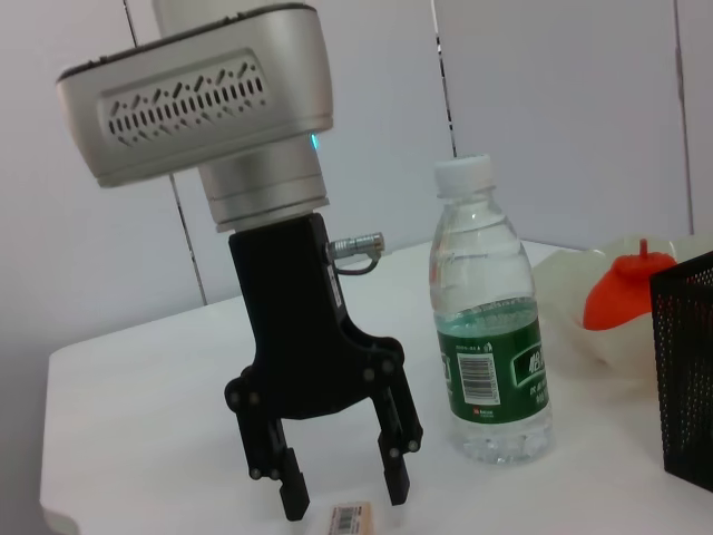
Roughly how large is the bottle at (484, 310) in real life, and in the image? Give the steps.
True size ≈ 17.7 cm
Opposite edges: (462, 158), (508, 463)
Apparent size = √((508 - 462)² + (463 - 158)²) = 308 px
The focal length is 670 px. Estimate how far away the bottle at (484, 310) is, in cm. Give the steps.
Depth = focal length · true size / apparent size = 670 · 17.7 / 308 = 38.5 cm
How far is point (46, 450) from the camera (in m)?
0.538
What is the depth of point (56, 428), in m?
0.579
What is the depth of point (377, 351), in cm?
31.2
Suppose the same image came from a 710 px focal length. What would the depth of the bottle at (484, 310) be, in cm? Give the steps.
Depth = focal length · true size / apparent size = 710 · 17.7 / 308 = 40.8 cm
